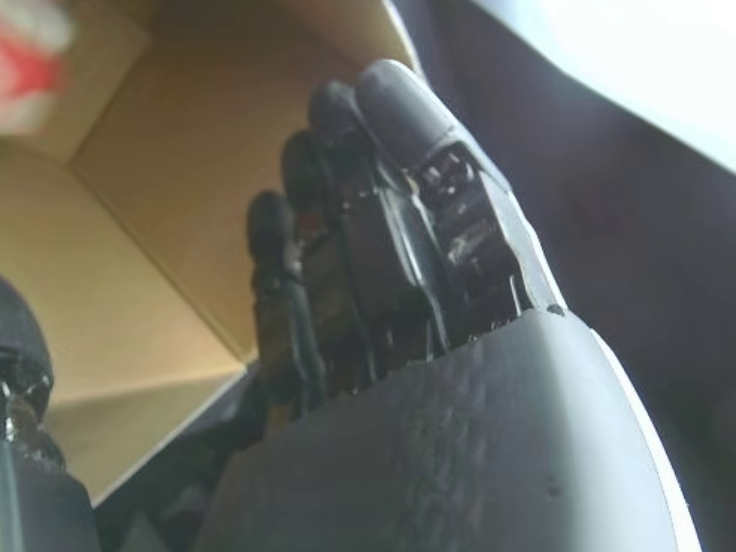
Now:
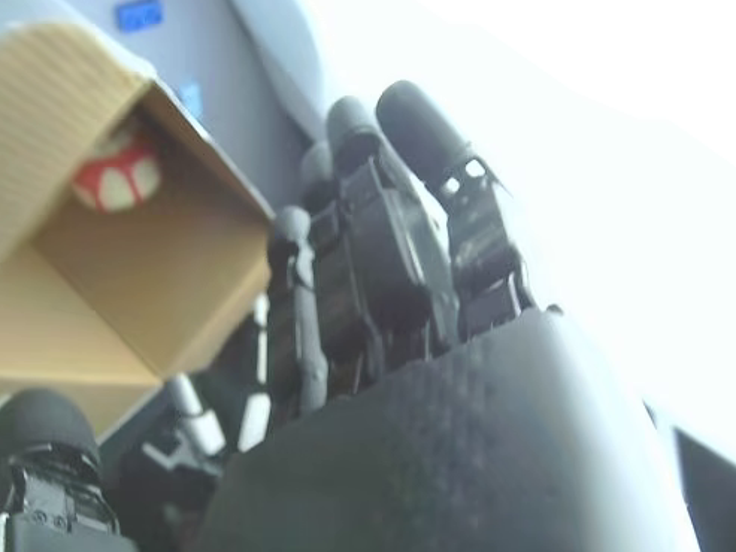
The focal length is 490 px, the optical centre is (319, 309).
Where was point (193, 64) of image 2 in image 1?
out of view
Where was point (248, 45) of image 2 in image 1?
out of view
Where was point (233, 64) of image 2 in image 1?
out of view
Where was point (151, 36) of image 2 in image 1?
out of view
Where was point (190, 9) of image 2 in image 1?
out of view
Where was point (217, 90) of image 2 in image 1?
out of view
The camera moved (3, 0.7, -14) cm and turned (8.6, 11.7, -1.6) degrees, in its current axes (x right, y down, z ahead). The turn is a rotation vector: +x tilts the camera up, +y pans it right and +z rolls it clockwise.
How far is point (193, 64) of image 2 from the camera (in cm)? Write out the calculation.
Same point in image 1: out of view, so can't triangulate
Depth by eye ~ 39.3 cm
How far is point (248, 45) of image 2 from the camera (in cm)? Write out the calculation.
Same point in image 1: out of view, so can't triangulate
Depth by eye ~ 42.6 cm
